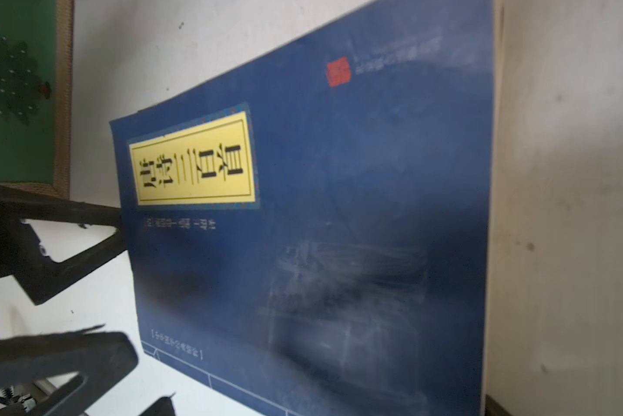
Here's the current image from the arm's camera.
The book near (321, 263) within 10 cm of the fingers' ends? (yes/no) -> Yes
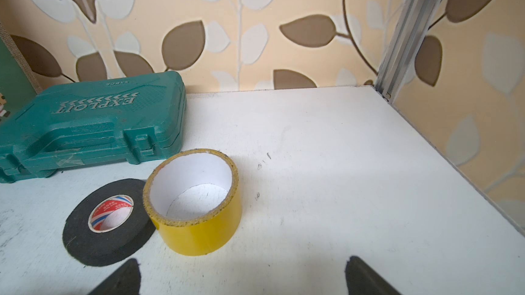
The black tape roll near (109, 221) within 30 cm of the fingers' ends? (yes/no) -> Yes
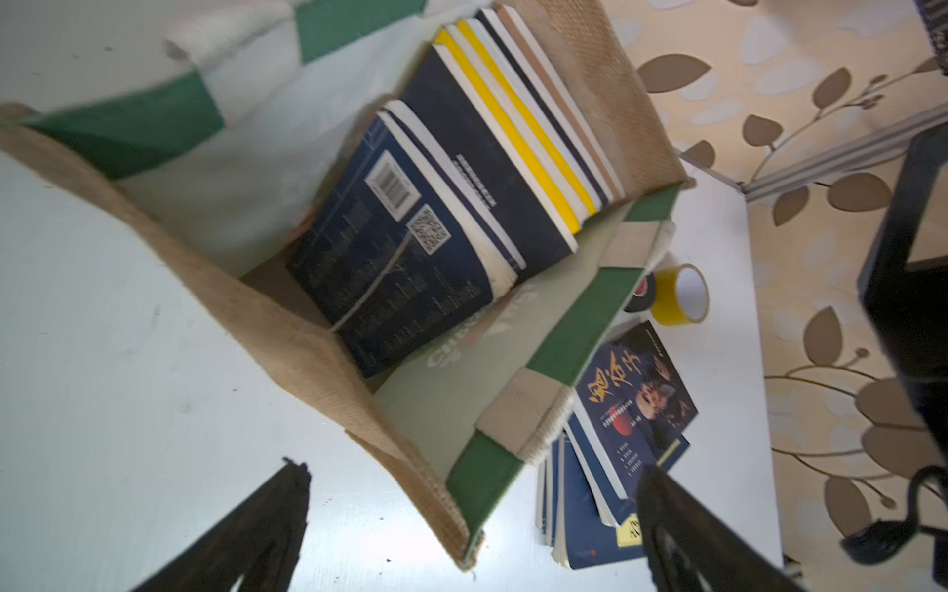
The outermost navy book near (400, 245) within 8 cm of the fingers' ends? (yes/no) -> No
